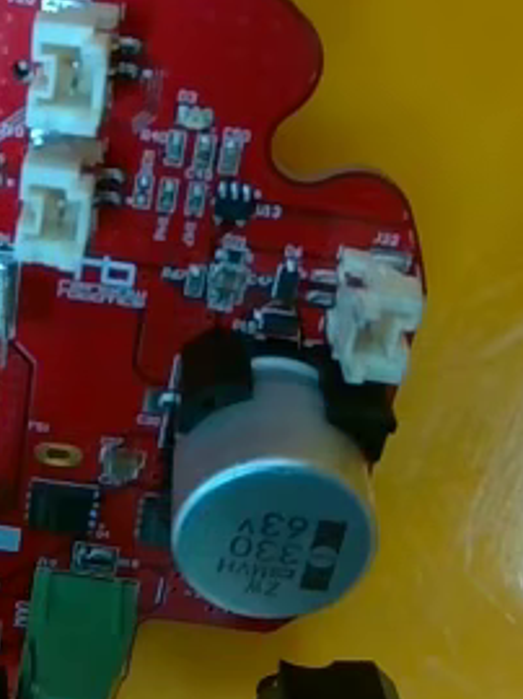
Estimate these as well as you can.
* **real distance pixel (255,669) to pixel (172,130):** 6.3cm
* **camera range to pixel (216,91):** 7.8cm
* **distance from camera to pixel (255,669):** 11.6cm
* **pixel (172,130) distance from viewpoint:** 8.0cm
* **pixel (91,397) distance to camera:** 9.4cm
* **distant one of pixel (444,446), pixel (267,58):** Pixel (444,446)
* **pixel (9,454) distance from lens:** 9.6cm
